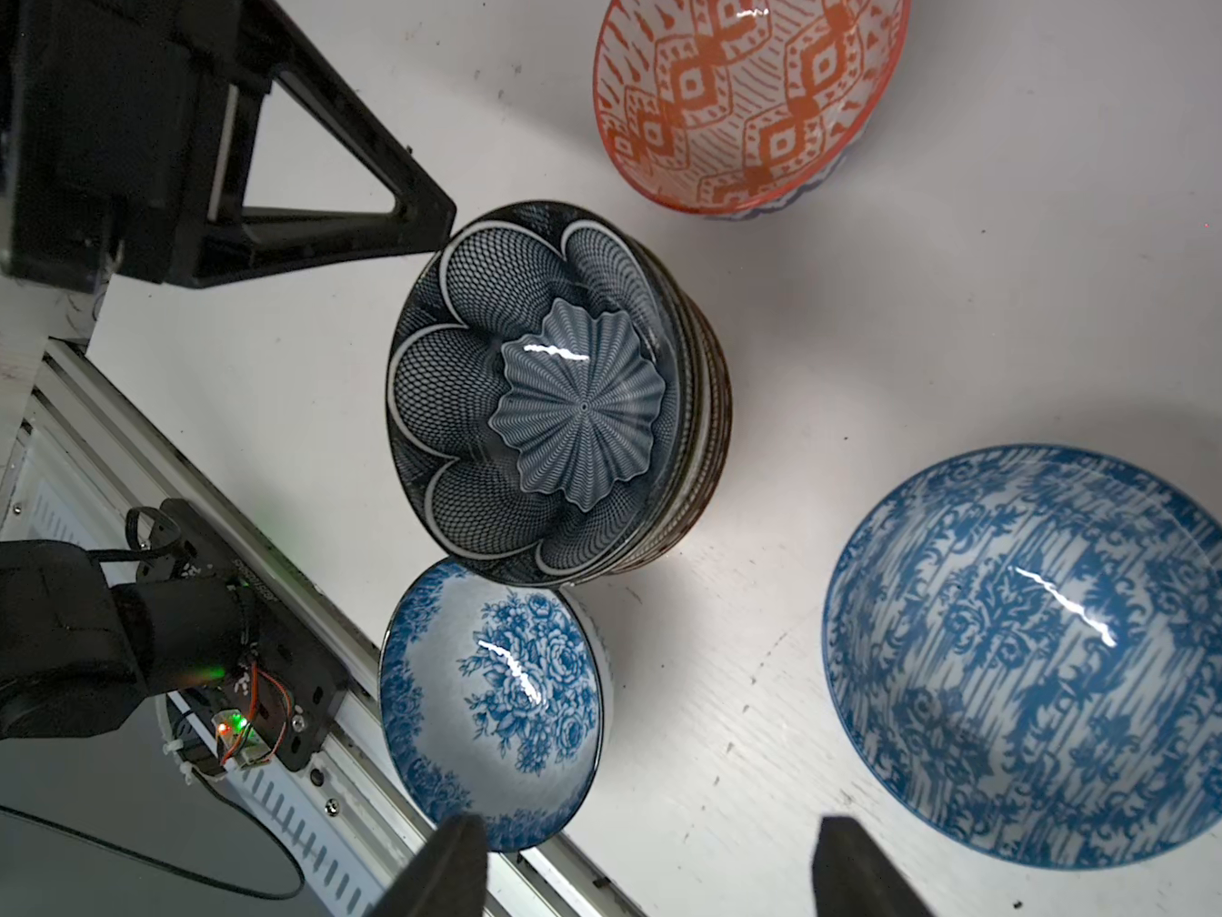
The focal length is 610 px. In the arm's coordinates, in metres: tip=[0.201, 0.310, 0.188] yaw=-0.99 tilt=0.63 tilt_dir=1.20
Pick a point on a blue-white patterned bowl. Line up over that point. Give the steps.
Blue-white patterned bowl: at (1053, 638)
Going straight down, the gripper lands at: (804, 644)
Offset right in the image ≈ 0.089 m
Offset up in the image ≈ 0.011 m
Image right, in the arm's axes = (cos(yaw), sin(yaw)) = (cos(-0.99), sin(-0.99)) = (0.549, -0.836)
Image up, in the arm's axes = (-sin(yaw), cos(yaw)) = (0.836, 0.549)
Move = offset right × image right + offset up × image up = 0.089 × (0.549, -0.836) + 0.011 × (0.836, 0.549) = (0.058, -0.068) m
New position = tip + move = (0.201, 0.310) + (0.058, -0.068) = (0.259, 0.242) m
Length of the move = √(0.058² + (-0.068)²) = 0.089 m
Lined up before the move (within 0.02 m)? 0.089 ≥ 0.02, so no
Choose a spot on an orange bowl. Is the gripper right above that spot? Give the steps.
Orange bowl: at (744, 51)
Going straight down, the gripper lands at: (804, 644)
Offset right in the image ≈ -0.024 m
Offset up in the image ≈ 0.239 m
Image right, in the arm's axes = (cos(yaw), sin(yaw)) = (cos(-0.99), sin(-0.99)) = (0.549, -0.836)
Image up, in the arm's axes = (-sin(yaw), cos(yaw)) = (0.836, 0.549)
Move = offset right × image right + offset up × image up = -0.024 × (0.549, -0.836) + 0.239 × (0.836, 0.549) = (0.187, 0.151) m
New position = tip + move = (0.201, 0.310) + (0.187, 0.151) = (0.388, 0.461) m
Length of the move = √(0.187² + 0.151²) = 0.240 m
Lined up (within 0.02 m)? 0.240 ≥ 0.02, so no
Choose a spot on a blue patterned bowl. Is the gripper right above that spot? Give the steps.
Blue patterned bowl: at (555, 403)
Going straight down, the gripper lands at: (804, 644)
Offset right in the image ≈ -0.086 m
Offset up in the image ≈ 0.091 m
Image right, in the arm's axes = (cos(yaw), sin(yaw)) = (cos(-0.99), sin(-0.99)) = (0.549, -0.836)
Image up, in the arm's axes = (-sin(yaw), cos(yaw)) = (0.836, 0.549)
Move = offset right × image right + offset up × image up = -0.086 × (0.549, -0.836) + 0.091 × (0.836, 0.549) = (0.029, 0.122) m
New position = tip + move = (0.201, 0.310) + (0.029, 0.122) = (0.230, 0.432) m
Length of the move = √(0.029² + 0.122²) = 0.125 m
Lined up (within 0.02 m)? 0.125 ≥ 0.02, so no
